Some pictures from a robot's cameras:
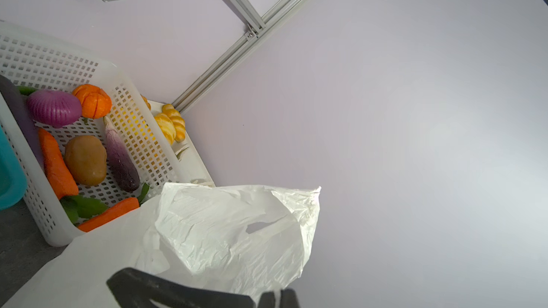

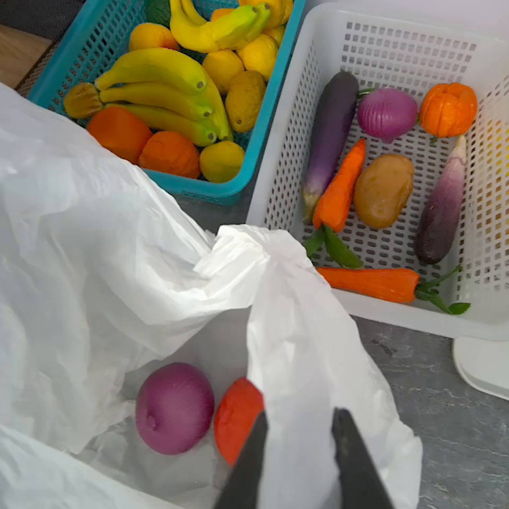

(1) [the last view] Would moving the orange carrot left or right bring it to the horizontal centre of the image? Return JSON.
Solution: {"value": "left"}
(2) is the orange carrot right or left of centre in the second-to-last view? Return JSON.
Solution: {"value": "left"}
